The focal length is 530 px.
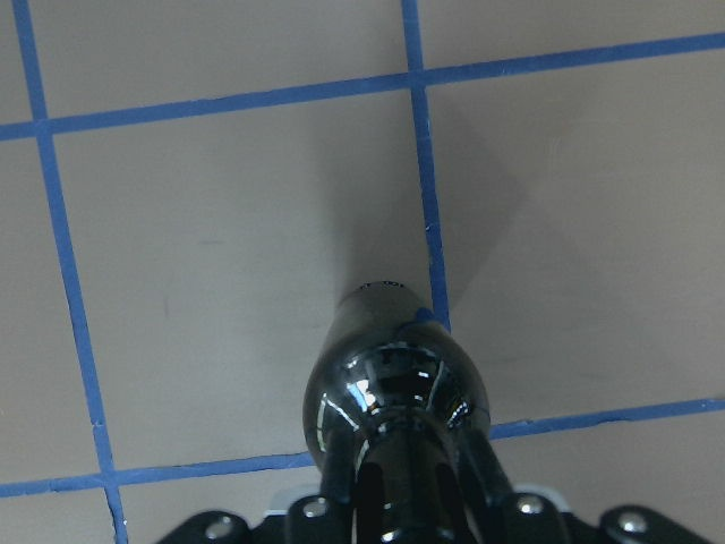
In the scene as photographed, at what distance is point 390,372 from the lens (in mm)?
192

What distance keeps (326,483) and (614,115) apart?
311 mm

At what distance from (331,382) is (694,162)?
29.2 cm

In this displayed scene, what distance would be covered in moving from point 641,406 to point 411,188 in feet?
0.718

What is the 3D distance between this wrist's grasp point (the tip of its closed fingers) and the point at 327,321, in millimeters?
196

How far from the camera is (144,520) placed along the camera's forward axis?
368mm

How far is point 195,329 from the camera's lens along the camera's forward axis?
1.154 feet

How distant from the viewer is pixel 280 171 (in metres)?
0.340

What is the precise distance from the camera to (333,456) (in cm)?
14.1

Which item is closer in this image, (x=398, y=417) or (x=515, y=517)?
(x=515, y=517)

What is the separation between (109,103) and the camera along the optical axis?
334 mm

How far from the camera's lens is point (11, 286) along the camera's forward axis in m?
0.347

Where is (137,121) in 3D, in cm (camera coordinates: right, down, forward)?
(-14.5, -9.7, 33.5)

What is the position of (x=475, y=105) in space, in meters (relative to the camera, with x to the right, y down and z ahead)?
(0.070, -0.108, 0.336)

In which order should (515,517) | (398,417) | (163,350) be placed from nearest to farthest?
(515,517) → (398,417) → (163,350)

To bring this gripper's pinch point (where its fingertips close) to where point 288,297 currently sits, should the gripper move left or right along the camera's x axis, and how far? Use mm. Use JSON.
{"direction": "left", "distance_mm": 64}

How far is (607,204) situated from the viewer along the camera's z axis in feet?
1.132

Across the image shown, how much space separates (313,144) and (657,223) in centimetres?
23.2

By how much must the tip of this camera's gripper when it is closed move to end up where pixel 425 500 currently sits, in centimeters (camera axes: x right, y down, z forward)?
(0.2, -0.2, -3.2)

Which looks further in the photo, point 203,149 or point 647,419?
point 647,419

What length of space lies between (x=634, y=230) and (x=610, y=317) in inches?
2.37

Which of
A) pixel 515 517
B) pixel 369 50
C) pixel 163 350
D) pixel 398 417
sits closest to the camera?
pixel 515 517

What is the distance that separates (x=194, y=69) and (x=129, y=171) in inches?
3.04

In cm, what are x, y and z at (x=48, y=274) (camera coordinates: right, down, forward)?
(-21.0, 0.0, 34.6)

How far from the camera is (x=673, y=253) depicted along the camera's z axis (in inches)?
13.76

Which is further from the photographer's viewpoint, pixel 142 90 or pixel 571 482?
pixel 571 482

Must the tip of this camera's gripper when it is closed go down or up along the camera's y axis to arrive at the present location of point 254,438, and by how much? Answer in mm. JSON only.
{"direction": "down", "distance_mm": 55}
